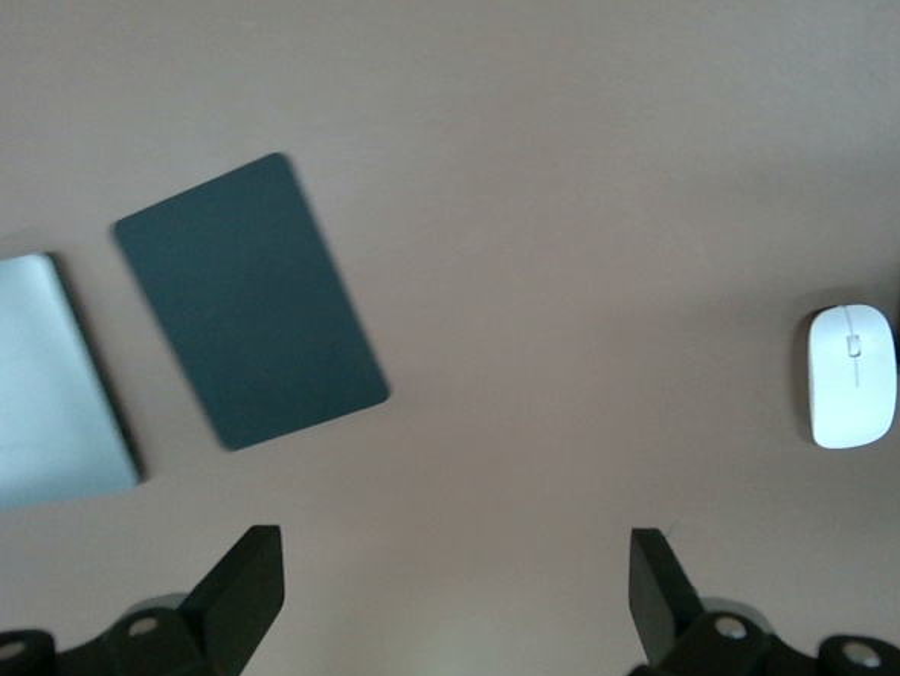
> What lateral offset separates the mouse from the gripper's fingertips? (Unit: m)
0.267 m right
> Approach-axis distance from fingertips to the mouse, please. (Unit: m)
Approx. 0.261 m
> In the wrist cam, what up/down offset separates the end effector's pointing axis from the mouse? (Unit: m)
0.012 m up
